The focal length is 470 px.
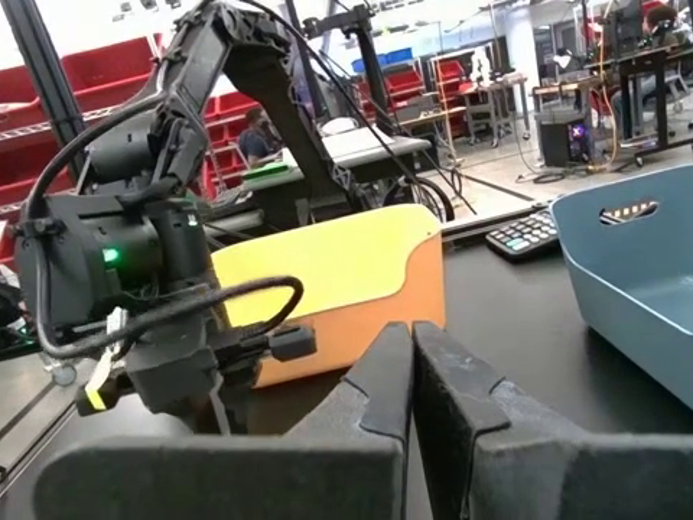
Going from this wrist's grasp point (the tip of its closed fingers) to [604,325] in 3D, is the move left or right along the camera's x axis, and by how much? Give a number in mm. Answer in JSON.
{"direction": "right", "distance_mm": 209}

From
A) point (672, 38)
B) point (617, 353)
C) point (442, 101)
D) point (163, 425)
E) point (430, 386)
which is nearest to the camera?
point (430, 386)

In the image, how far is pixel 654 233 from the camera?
0.453 m

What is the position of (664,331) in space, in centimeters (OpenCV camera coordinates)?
(20.4, 4.6, 29.2)

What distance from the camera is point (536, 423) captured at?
0.060 meters

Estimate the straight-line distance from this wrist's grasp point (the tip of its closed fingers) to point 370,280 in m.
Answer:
0.504

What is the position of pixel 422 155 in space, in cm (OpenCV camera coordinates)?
(18.5, -25.5, 113.8)

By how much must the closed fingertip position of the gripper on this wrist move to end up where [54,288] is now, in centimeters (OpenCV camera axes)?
(-18.7, -0.2, 17.2)

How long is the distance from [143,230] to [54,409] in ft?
1.251

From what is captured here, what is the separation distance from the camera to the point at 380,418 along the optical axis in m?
0.063

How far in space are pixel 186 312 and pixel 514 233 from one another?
1.753 feet

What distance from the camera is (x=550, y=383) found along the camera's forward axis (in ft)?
1.239

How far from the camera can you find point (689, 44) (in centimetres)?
372.2

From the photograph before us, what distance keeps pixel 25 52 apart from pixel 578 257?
29.37 inches

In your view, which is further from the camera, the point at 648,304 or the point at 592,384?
the point at 648,304

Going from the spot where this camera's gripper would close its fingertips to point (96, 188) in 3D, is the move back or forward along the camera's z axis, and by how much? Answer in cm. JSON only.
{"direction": "forward", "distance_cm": 21.9}

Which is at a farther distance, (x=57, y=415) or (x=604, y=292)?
(x=57, y=415)

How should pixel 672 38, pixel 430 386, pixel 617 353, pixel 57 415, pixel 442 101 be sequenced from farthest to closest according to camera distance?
pixel 442 101 > pixel 672 38 > pixel 57 415 > pixel 617 353 > pixel 430 386

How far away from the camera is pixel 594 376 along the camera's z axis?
1.221ft

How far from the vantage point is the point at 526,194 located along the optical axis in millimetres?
3907

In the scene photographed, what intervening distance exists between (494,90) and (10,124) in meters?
4.462

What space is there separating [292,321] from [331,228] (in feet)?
0.610

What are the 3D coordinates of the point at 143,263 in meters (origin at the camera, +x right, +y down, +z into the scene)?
(-0.131, 0.002, 0.306)

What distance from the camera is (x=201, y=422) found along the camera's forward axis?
33.5 cm

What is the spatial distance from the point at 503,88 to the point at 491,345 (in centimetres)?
516.2

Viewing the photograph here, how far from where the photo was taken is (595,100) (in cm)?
418.4

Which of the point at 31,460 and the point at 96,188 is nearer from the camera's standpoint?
the point at 96,188
